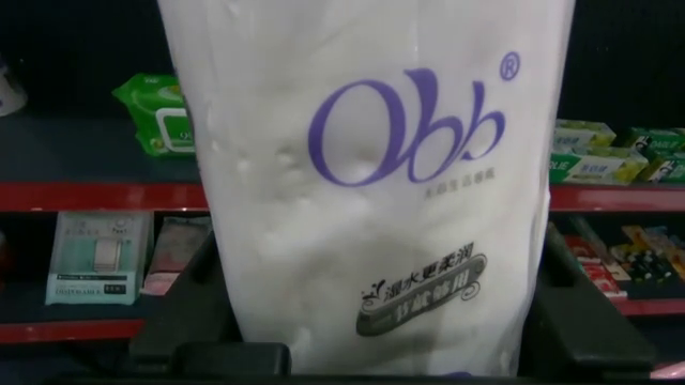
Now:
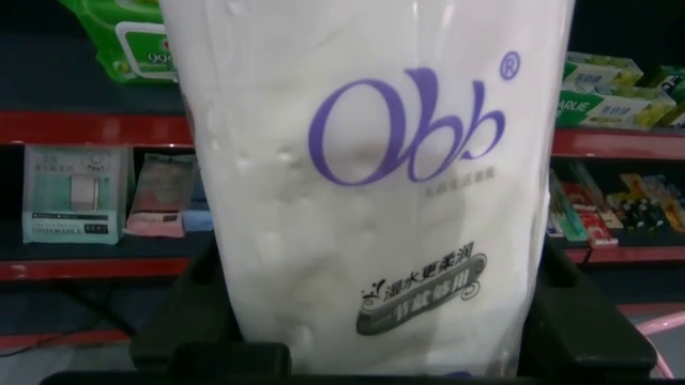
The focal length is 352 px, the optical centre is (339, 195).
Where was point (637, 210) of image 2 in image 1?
[642, 261]
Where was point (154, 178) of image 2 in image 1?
[172, 239]
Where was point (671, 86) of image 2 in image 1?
[644, 145]
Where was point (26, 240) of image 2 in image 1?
[48, 301]
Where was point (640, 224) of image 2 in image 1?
[648, 275]
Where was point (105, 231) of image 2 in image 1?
[123, 291]
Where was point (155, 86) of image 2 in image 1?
[182, 158]
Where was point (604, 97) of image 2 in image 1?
[581, 157]
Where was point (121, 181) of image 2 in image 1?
[141, 243]
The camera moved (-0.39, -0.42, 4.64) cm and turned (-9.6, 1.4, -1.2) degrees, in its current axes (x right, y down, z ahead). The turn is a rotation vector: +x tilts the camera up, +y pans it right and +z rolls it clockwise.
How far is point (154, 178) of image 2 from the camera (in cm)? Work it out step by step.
Match in image 1: (172, 239)
Lens distortion: small
With the camera's turn undone = (172, 239) rotated by (9.6, -1.4, 1.2) degrees = (162, 176)
Parallax in x = 162 - 154 = 8 px, too small to triangulate
Depth ~ 81.5 cm
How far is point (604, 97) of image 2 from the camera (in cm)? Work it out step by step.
Match in image 1: (581, 157)
Lens distortion: small
With the camera's turn undone = (581, 157) rotated by (9.6, -1.4, 1.2) degrees = (577, 102)
Parallax in x = 577 - 604 = -27 px
Pixels from centre = 577 - 339 = 238 px
Depth = (focal length * move right - pixels from centre * move ahead) / parallax = (352 * (-0.39) - 238 * 4.64) / (-27) = (-137.28 - 1104.32) / (-27) = -1241.6 / (-27) = 46.0 cm
